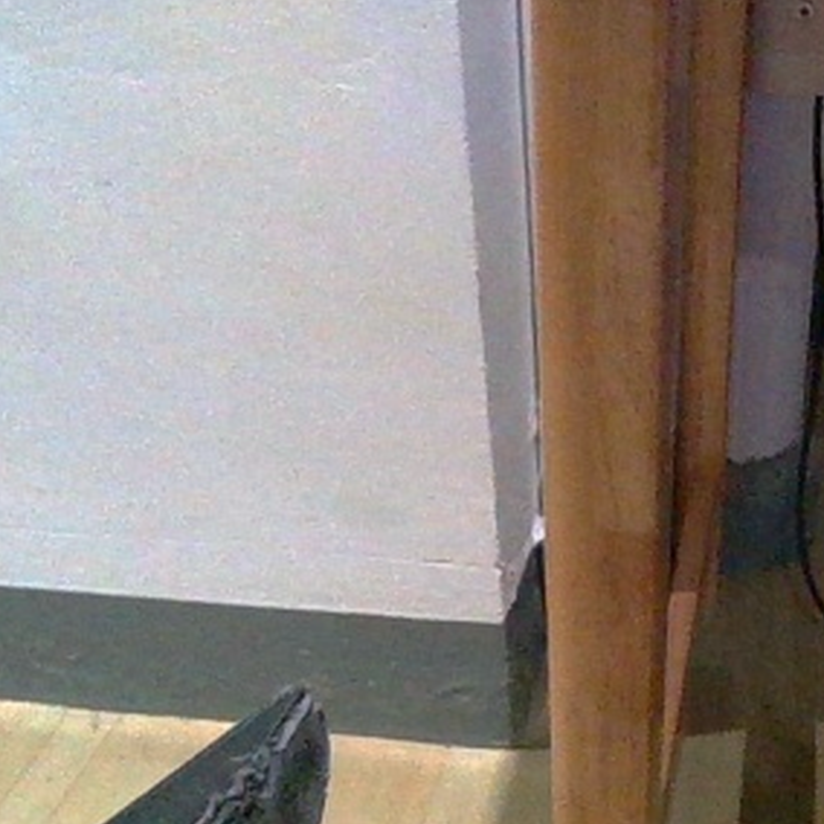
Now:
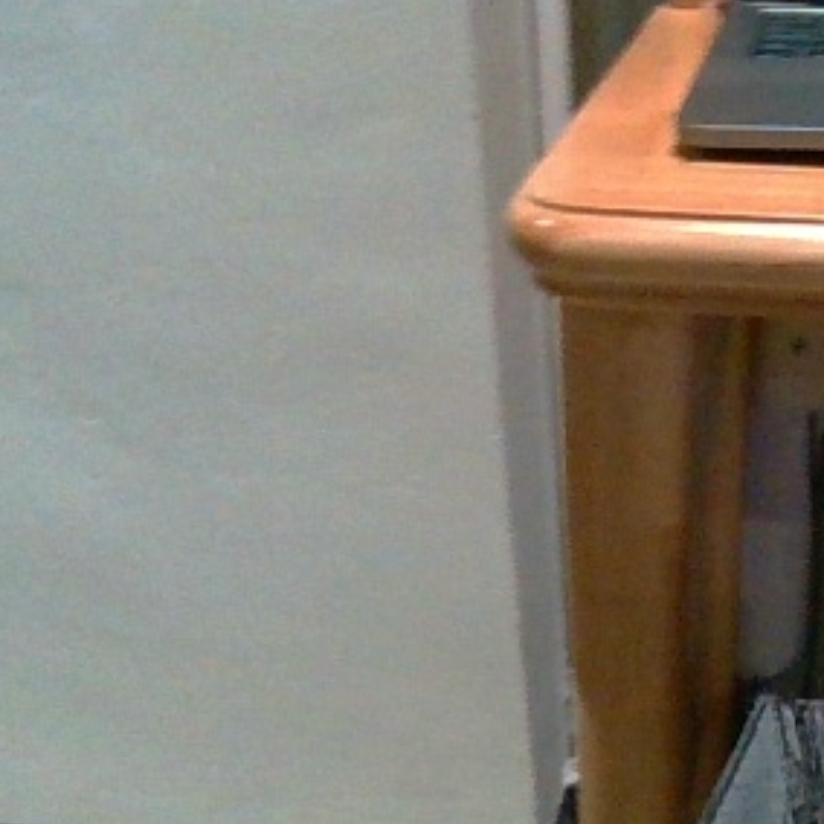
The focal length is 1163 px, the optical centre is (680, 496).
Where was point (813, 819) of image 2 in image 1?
on the gripper
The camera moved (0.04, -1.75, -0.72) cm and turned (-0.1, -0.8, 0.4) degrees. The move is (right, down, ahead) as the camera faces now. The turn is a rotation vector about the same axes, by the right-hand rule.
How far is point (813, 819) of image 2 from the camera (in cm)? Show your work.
Match in image 1: it moves with the camera, so can't triangulate
Estimated depth: about 8.3 cm
